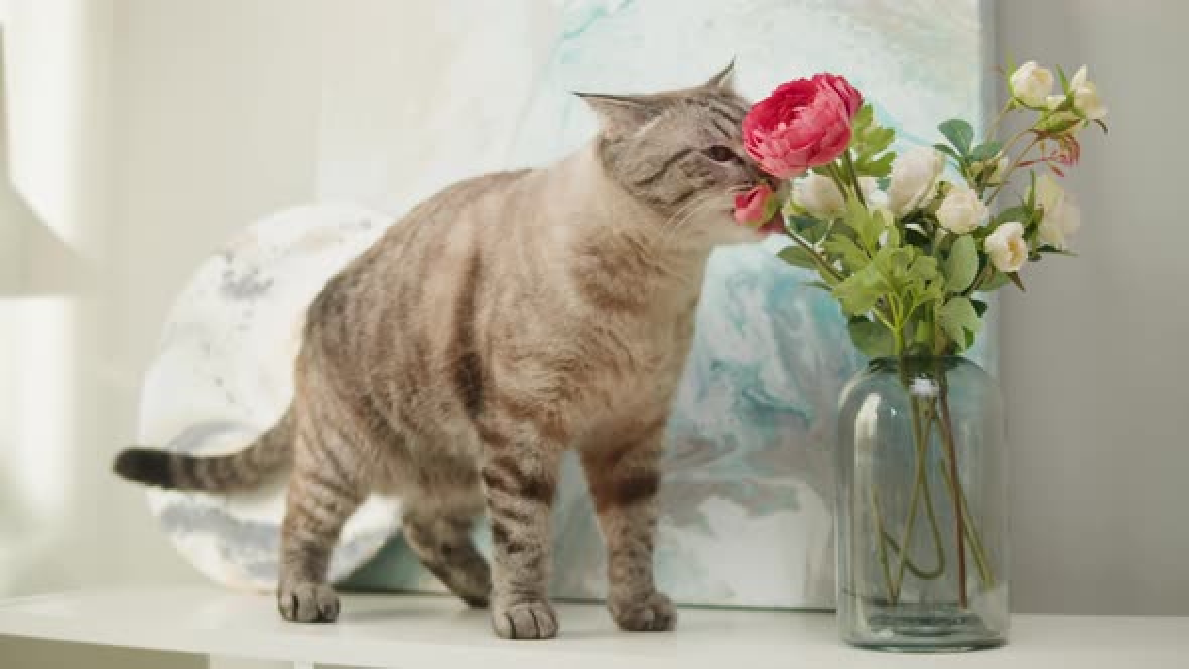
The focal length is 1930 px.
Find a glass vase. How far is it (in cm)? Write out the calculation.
Location: (921, 506)
Edges: (919, 357), (923, 649)
Size in the image = sqrt((923 - 919)^2 + (649 - 357)^2) = 292 px
Real size: about 18.2 cm
Depth = focal length * real size / size in the image = 1930 * 18.2 / 292 = 120.3 cm
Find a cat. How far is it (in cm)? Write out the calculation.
Location: (508, 363)
Edges: (279, 605), (744, 103)
Size in the image = sqrt((744 - 279)^2 + (605 - 103)^2) = 684 px
Real size: about 47.6 cm
Depth = focal length * real size / size in the image = 1930 * 47.6 / 684 = 134.3 cm
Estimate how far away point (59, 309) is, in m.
1.806
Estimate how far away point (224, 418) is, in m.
1.631
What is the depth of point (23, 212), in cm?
181.3
